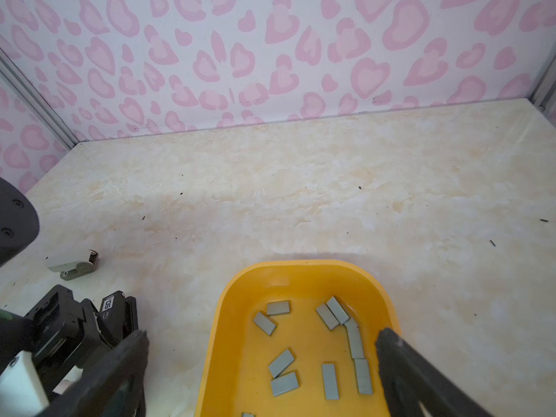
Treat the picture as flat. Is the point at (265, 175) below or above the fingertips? Above.
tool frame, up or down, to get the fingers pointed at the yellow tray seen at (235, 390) Down.
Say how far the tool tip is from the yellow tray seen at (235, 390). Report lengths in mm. 190 millimetres.
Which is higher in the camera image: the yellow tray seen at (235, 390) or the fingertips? The fingertips.
